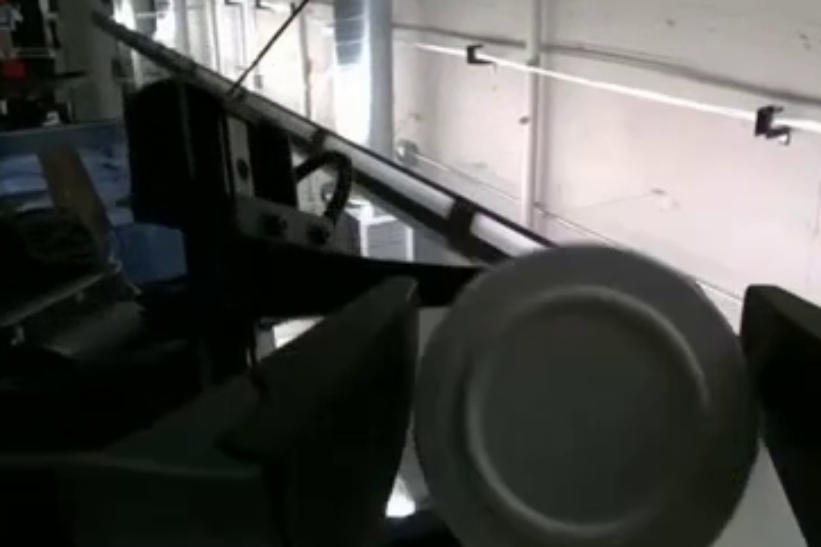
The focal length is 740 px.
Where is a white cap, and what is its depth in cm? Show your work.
Location: (581, 411)
Endpoints: (413, 418), (758, 418)
Size in the image = 758 - 413 = 345 px
Physical size: about 4.4 cm
Depth = focal length * physical size / size in the image = 740 * 4.4 / 345 = 9.4 cm
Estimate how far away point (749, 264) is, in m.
2.325
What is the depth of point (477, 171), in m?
3.341
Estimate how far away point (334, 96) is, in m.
3.405
